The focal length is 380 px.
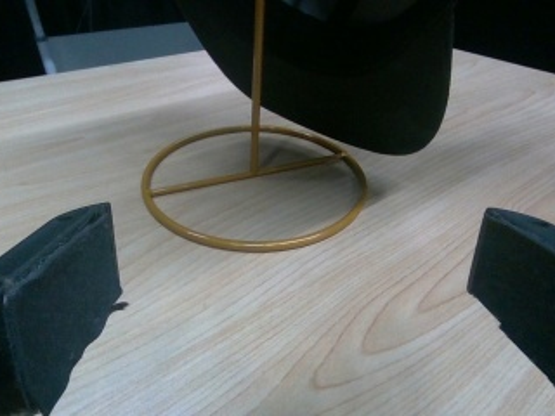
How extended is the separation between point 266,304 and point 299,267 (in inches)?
1.22

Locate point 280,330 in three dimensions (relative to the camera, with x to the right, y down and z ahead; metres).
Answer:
(0.001, 0.056, 0.173)

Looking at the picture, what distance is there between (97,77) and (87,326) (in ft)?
1.477

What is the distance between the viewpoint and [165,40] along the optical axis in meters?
1.718

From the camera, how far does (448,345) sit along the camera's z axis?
6.74 inches

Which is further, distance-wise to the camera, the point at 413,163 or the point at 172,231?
the point at 413,163

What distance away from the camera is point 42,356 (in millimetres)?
62

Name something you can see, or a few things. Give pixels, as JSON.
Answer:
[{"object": "thin gold wire stand", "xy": [255, 186]}]

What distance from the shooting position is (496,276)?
0.277 ft

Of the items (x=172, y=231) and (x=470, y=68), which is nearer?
(x=172, y=231)

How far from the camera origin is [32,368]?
0.060 metres

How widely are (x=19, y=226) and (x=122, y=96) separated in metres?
0.221

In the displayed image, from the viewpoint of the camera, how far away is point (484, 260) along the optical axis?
0.088 meters

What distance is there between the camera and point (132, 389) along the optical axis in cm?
14.7

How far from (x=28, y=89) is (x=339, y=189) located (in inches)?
14.64

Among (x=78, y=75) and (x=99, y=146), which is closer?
(x=99, y=146)

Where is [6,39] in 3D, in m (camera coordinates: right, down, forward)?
(-1.015, -0.633, 1.347)

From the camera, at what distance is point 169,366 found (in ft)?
0.509
